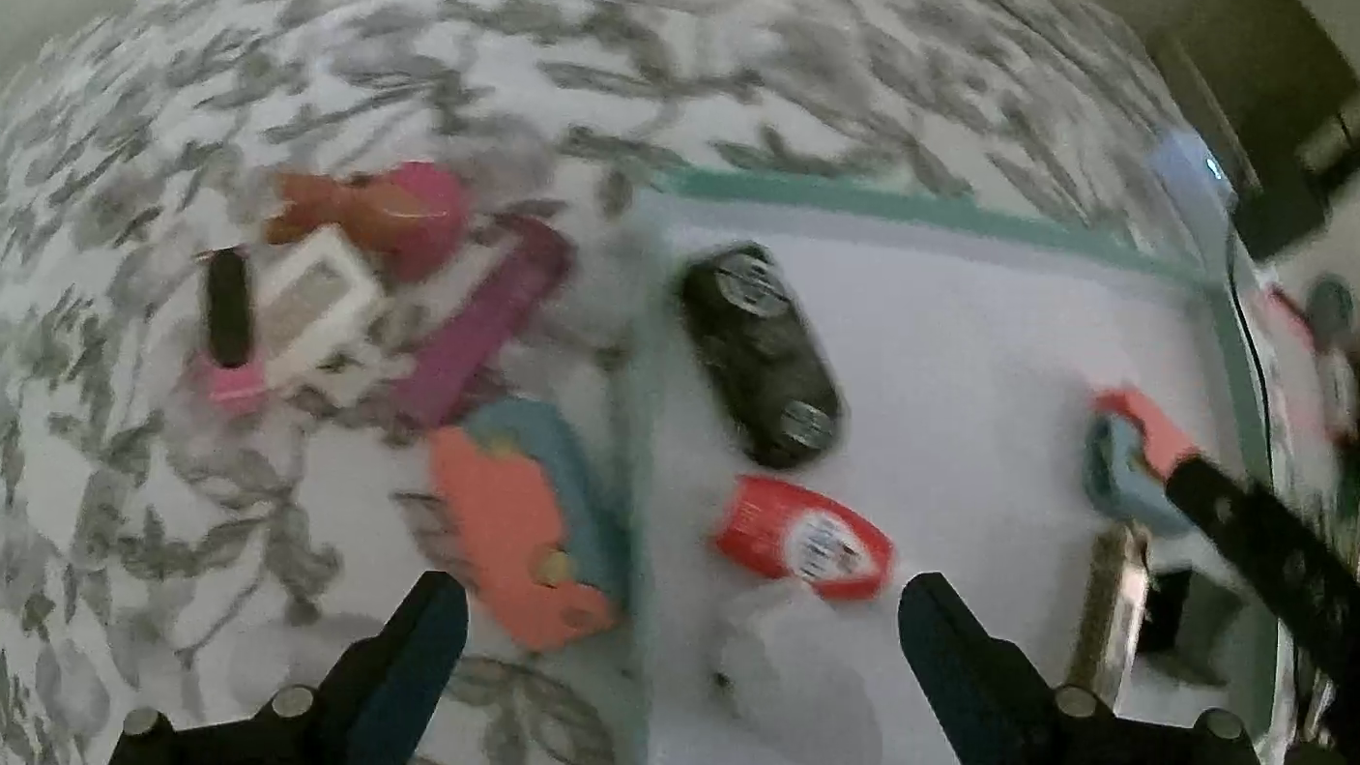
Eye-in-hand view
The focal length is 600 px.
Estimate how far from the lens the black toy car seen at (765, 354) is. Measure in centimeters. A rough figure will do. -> about 16cm
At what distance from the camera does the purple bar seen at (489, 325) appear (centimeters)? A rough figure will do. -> about 18cm
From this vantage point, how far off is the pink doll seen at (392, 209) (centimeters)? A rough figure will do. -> about 16cm
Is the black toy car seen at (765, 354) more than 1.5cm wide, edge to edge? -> yes
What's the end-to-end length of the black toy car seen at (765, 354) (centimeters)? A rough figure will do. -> about 7cm
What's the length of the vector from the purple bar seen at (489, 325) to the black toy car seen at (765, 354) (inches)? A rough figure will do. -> about 3in
